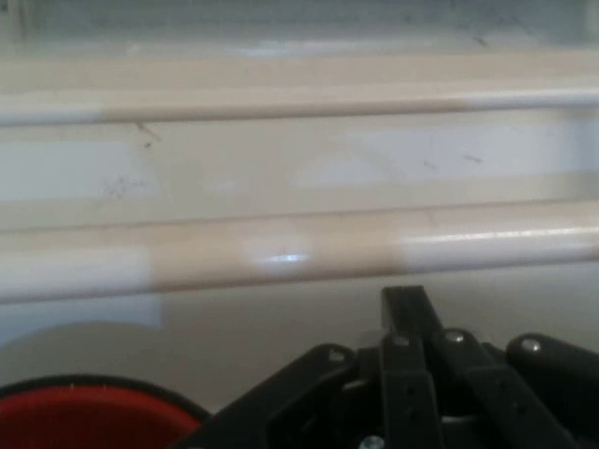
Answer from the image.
<question>Work out whether the spot at pixel column 152, row 215 or the door handle seen at column 297, row 255 is the more distant one. Tell me briefly.</question>
<answer>The spot at pixel column 152, row 215, I'd say.</answer>
<question>What is the true 3D distance from the door handle seen at column 297, row 255 to the spot at pixel column 188, row 309? Tell me briefly.</question>
<answer>About 14.5 centimeters.</answer>
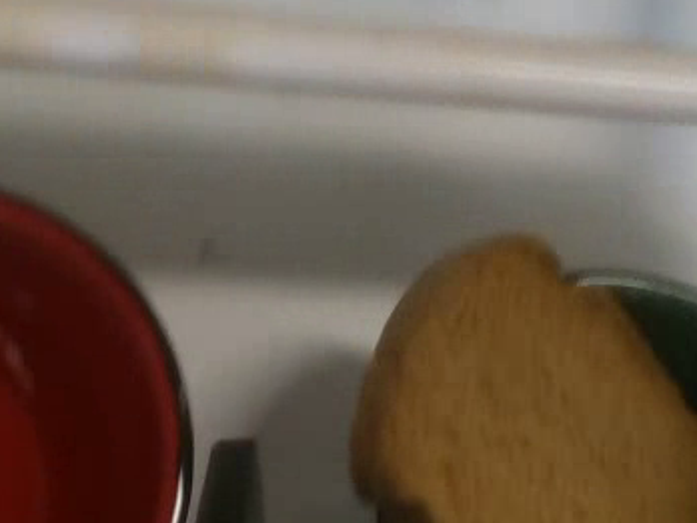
<question>Work out whether the spot at pixel column 357, row 21 or the bread seen at column 533, row 445 is the more distant one. Tell me briefly.</question>
<answer>The spot at pixel column 357, row 21, I'd say.</answer>
<question>What is the true 3D distance from the spot at pixel column 357, row 21 to the bread seen at column 533, row 445? Tell me briefly.</question>
<answer>About 20.7 centimeters.</answer>
